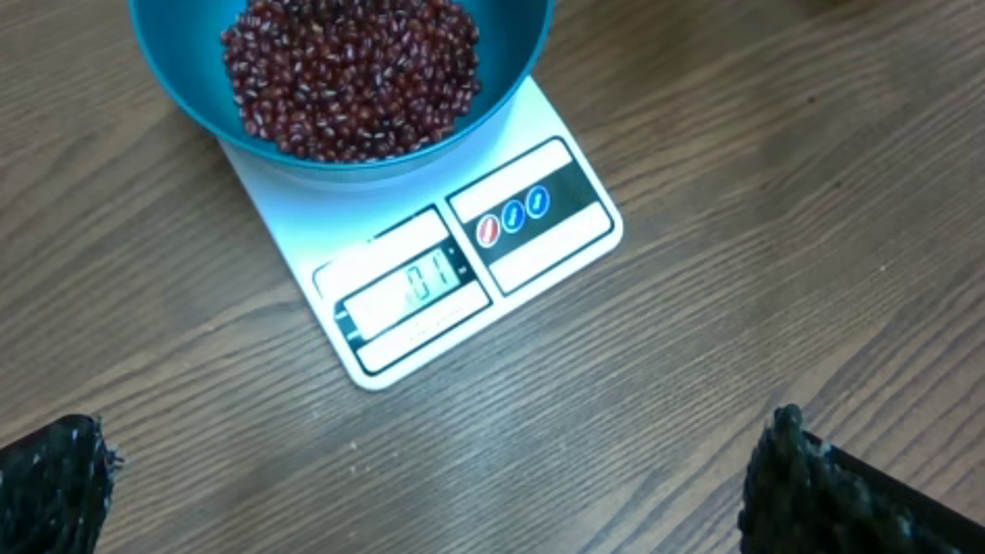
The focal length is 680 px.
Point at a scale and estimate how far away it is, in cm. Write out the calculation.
Pixel: (425, 248)
Opposite edges: (294, 273), (561, 123)
Apparent size = √((561 − 294)² + (273 − 123)²) = 306 px
True size ≈ 15.0 cm
Distance from the camera = focal length × true size / apparent size = 680 × 15.0 / 306 = 33.3 cm
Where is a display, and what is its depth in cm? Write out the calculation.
Pixel: (411, 288)
Opposite edges: (354, 321), (451, 264)
Apparent size = √((451 − 354)² + (321 − 264)²) = 113 px
True size ≈ 5.2 cm
Distance from the camera = focal length × true size / apparent size = 680 × 5.2 / 113 = 31.3 cm
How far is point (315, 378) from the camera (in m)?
0.320
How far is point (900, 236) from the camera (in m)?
0.358
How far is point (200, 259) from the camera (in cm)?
33.3
